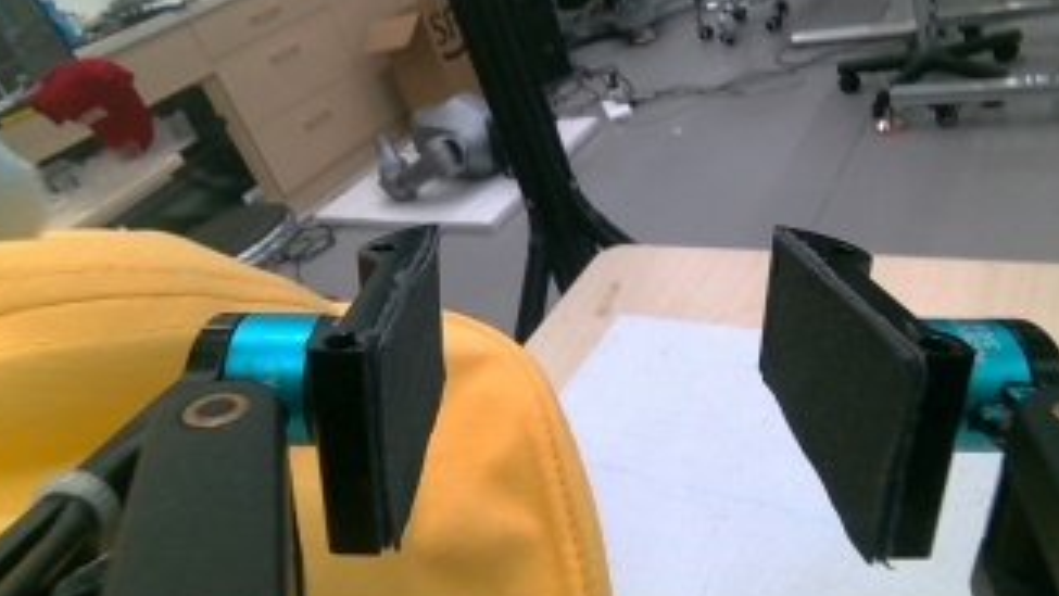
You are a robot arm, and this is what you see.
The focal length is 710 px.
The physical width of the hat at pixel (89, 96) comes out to 13 centimeters.
